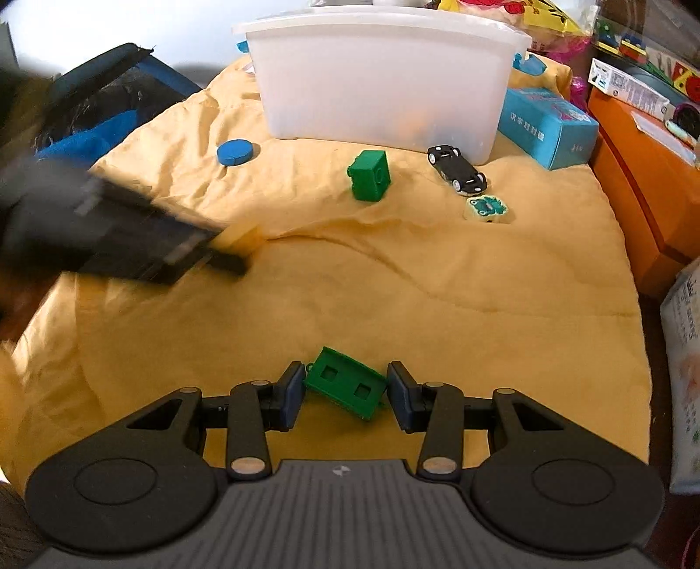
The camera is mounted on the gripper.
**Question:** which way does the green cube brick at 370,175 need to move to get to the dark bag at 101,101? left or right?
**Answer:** left

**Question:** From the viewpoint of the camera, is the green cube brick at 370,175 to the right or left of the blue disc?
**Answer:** right

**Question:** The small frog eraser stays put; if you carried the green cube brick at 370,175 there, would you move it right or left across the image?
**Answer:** right

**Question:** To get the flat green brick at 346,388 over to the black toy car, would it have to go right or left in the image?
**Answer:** right

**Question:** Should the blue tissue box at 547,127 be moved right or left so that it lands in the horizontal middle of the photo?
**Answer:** left

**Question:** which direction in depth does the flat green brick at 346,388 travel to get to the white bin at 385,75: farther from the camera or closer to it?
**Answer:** farther

